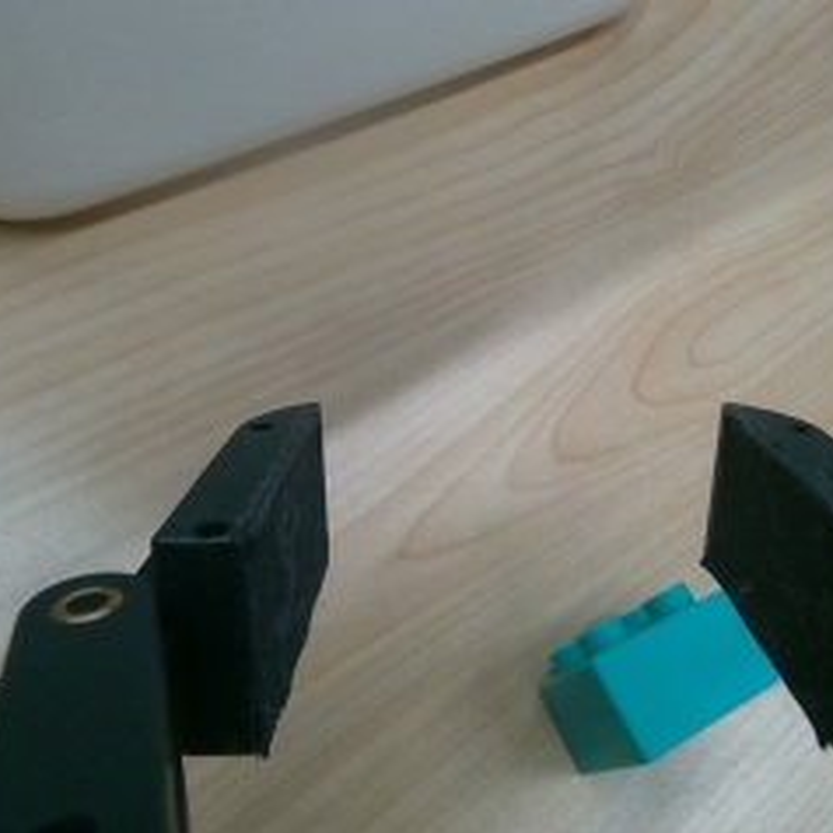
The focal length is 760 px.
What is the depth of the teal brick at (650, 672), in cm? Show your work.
True size ≈ 2.4 cm
Endpoints: (620, 615), (688, 741)
Size in the image = √((688 - 620)² + (741 - 615)²) = 143 px
Depth = focal length · true size / size in the image = 760 · 2.4 / 143 = 12.8 cm
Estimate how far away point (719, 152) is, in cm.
24.8
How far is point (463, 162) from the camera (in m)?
0.223
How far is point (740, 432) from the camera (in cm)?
9.5
